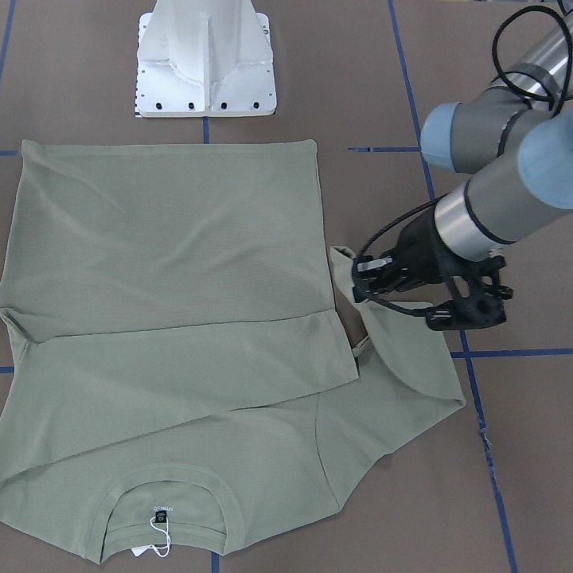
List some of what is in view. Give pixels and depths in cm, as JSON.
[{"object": "olive green long-sleeve shirt", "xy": [186, 380], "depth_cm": 81.5}, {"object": "white shirt neck tag", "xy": [159, 522], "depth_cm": 73.5}]
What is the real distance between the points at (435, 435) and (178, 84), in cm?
76.3
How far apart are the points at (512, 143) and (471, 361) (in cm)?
40.1
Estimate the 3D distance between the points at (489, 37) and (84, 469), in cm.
113.6
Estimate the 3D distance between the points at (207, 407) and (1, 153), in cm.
59.1
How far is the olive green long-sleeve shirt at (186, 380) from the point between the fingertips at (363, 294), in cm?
29.0
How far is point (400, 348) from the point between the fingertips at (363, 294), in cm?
17.5
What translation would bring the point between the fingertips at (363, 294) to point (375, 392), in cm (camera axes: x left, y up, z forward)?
-4.0, -14.7, 10.6
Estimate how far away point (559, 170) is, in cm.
43.5
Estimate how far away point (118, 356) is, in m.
0.826
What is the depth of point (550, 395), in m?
0.839
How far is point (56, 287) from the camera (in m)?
0.873
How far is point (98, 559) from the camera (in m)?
0.710
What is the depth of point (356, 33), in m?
1.141
